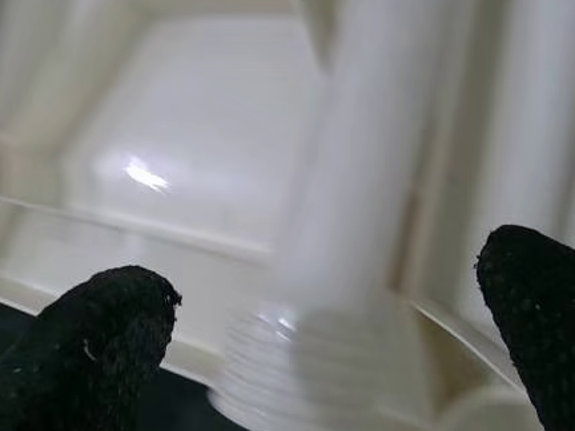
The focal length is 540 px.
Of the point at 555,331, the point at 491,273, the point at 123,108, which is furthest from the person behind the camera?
the point at 123,108

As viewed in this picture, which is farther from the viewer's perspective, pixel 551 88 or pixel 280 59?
pixel 280 59

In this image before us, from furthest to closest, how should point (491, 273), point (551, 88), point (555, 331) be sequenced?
1. point (551, 88)
2. point (491, 273)
3. point (555, 331)

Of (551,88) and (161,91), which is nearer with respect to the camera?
(551,88)

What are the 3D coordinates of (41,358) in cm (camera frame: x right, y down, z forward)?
(-3.1, 1.8, 6.7)

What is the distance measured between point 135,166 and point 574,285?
25.3 centimetres

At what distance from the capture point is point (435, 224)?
190mm

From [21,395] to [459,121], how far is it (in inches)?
6.65

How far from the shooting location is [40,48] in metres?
0.306

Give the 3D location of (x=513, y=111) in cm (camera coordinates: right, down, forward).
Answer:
(7.8, -3.6, 18.7)

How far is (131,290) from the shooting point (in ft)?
0.290

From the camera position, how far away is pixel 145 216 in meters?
0.287

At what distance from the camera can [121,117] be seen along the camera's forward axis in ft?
0.995

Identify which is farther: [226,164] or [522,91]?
[226,164]

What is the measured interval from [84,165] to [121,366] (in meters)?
0.253

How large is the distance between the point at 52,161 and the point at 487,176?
0.763 feet

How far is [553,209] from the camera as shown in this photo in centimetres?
17.6

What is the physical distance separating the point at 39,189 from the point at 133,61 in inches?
3.56

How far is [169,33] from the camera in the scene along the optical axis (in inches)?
11.27

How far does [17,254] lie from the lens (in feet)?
1.026

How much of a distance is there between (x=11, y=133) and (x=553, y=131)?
0.279 meters

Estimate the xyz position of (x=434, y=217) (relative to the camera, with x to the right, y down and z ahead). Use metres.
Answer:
(0.052, 0.001, 0.190)

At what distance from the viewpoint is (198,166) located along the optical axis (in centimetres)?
27.3
